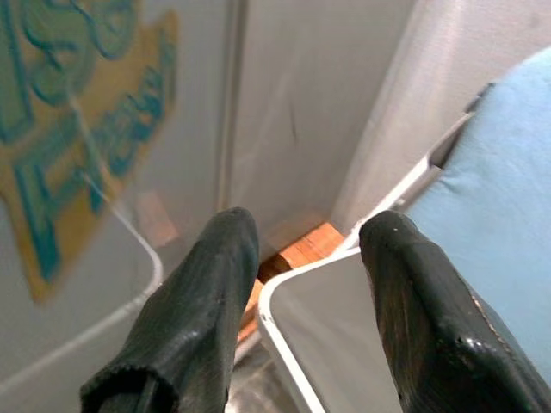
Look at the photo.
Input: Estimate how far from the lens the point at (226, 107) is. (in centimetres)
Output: About 43.0 cm.
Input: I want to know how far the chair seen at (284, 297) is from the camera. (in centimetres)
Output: About 53.9 cm.
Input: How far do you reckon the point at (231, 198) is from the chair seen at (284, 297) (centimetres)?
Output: About 17.6 cm.
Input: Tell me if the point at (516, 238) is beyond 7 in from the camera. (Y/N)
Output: Y.
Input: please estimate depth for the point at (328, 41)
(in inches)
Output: About 19.3 in.
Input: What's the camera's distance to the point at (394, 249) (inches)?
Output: About 3.0 in.
